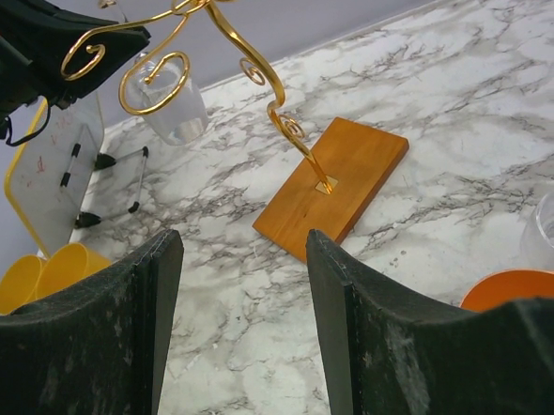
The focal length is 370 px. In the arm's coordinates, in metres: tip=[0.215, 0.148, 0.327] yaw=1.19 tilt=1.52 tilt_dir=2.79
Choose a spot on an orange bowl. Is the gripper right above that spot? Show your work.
Orange bowl: pixel (500, 287)
Spot straight below the gripper: (396, 374)
Gap right in the picture: about 0.100 m
Gap up in the picture: about 0.016 m
Picture right, in the arm's axes = (cos(yaw), sin(yaw)) = (cos(1.19), sin(1.19)) = (0.372, 0.928)
Picture up, in the arm's axes = (-sin(yaw), cos(yaw)) = (-0.928, 0.372)
Move = gap right * picture right + gap up * picture up = 0.100 * (0.372, 0.928) + 0.016 * (-0.928, 0.372) = (0.022, 0.099) m
Goal = tip + move = (0.215, 0.148) + (0.022, 0.099) = (0.237, 0.247) m
Length of the move = sqrt(0.022^2 + 0.099^2) = 0.101 m
Lined up (within 0.02 m)? 0.101 >= 0.02, so no
